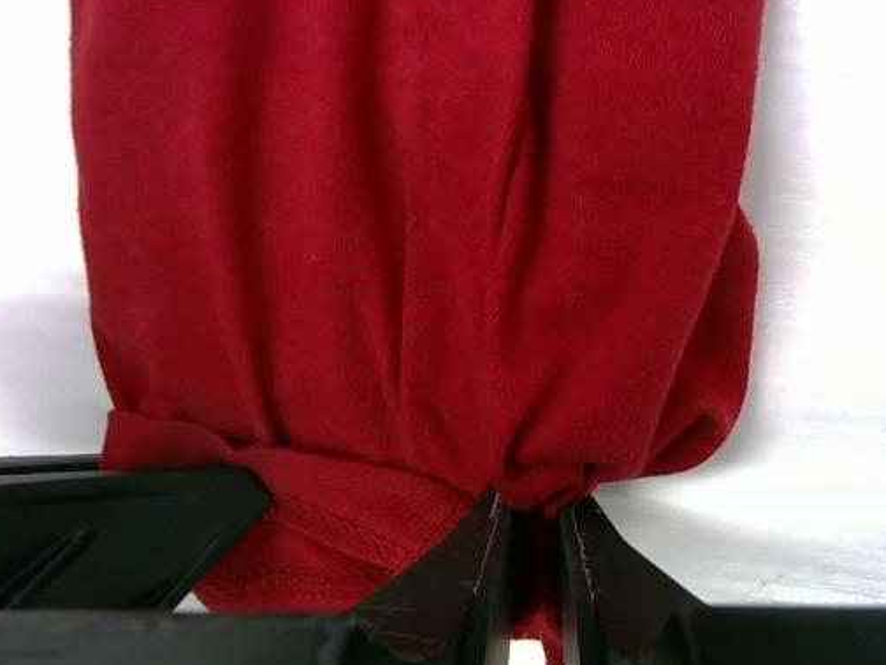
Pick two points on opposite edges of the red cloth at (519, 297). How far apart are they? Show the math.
Actual size ≈ 13.8 cm
Endpoints: (92, 297), (755, 297)
Apparent size = 755 − 92 = 663 px
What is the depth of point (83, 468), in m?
0.151
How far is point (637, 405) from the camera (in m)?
0.121
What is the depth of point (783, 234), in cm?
12.7
